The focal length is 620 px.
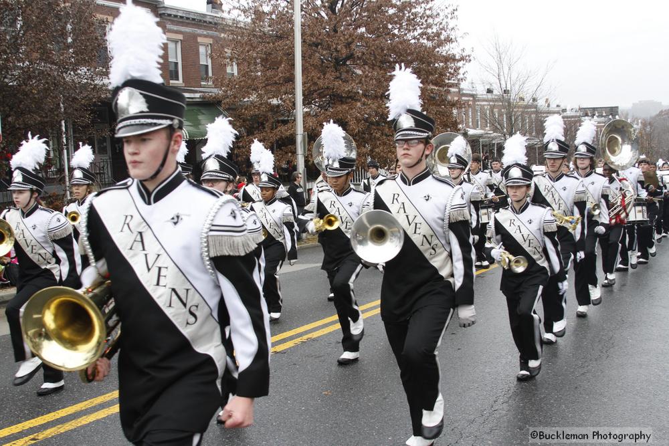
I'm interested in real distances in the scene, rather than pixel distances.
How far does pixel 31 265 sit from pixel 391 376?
3731mm

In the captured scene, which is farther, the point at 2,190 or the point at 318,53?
the point at 318,53

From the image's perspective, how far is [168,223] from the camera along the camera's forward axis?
8.89 ft

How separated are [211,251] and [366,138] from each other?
20.4 metres

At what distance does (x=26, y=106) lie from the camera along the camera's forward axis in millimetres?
15242

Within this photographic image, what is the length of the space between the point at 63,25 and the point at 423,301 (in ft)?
50.6

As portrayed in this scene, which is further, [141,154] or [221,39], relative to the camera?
[221,39]

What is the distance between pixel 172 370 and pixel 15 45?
1463 cm

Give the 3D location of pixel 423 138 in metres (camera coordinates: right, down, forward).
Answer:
(0.66, -0.63, 4.57)

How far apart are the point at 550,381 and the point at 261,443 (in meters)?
2.85

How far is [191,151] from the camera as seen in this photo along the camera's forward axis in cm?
2803

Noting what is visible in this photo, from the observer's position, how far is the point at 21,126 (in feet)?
51.3

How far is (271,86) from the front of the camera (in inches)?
872

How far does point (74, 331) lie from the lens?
2.63m

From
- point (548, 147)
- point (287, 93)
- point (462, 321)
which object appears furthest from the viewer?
point (287, 93)

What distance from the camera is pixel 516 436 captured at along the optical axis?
465 centimetres

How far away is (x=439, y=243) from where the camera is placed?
14.6 feet

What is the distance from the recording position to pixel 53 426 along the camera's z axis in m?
4.98

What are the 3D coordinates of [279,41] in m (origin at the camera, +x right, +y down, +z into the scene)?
(-1.96, -6.53, 22.14)

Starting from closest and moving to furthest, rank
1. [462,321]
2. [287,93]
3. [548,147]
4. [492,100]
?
[462,321]
[548,147]
[287,93]
[492,100]

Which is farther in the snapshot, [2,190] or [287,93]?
[287,93]

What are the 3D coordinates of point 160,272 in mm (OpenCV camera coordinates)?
(-755, 215, 2674)

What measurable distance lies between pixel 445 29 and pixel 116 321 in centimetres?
2305
